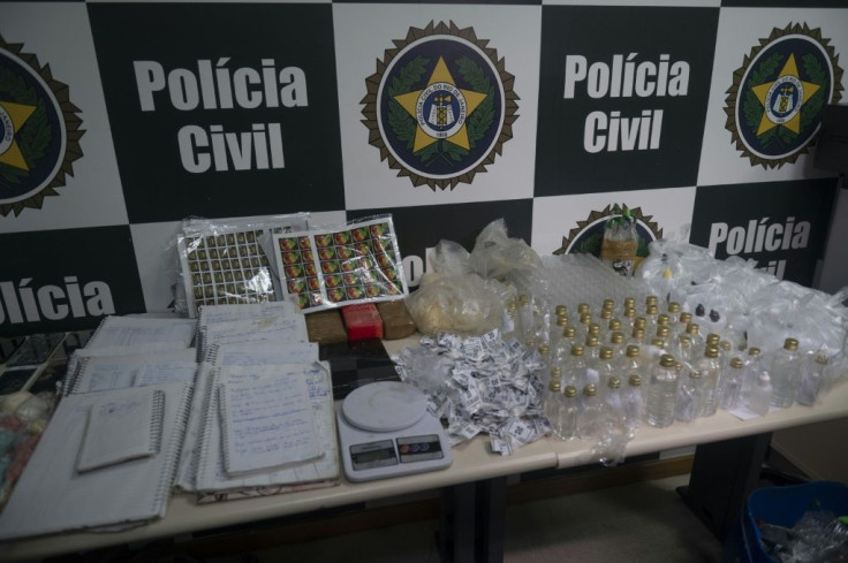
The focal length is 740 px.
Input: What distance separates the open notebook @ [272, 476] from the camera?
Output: 1058 mm
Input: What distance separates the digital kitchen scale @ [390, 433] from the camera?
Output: 1145 mm
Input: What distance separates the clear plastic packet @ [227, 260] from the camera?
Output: 1480 mm
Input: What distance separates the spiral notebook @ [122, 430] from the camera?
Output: 1091 mm
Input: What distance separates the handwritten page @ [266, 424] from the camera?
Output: 1122 mm
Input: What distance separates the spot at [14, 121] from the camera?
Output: 1352 mm
